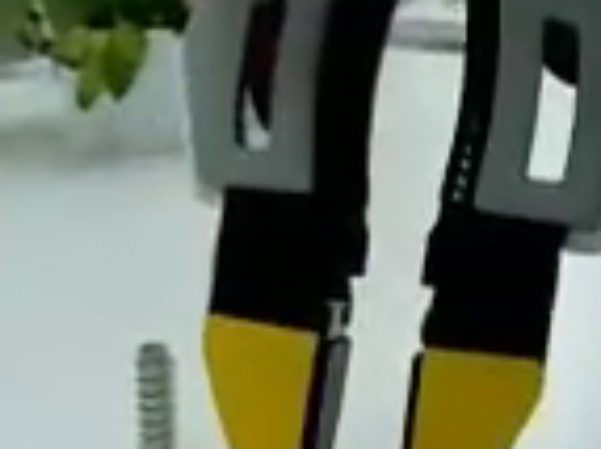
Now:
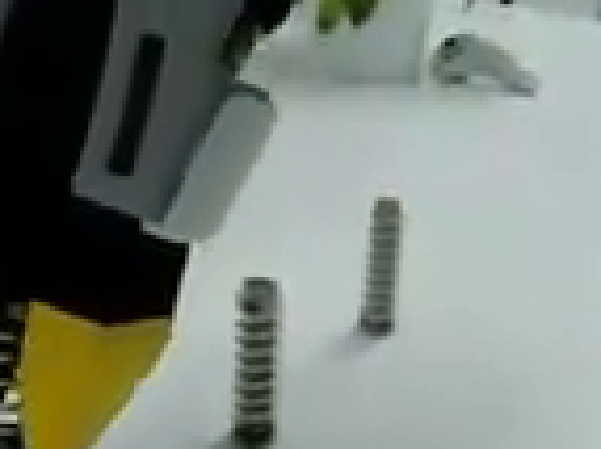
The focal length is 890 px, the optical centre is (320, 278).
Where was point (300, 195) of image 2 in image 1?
[69, 320]
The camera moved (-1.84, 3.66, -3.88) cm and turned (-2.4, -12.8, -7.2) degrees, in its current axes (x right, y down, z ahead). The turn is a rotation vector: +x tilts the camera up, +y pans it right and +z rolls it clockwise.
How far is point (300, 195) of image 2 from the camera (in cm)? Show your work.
Same point in image 1: (69, 320)
Lens distortion: too large to triangulate
Depth: about 56.2 cm
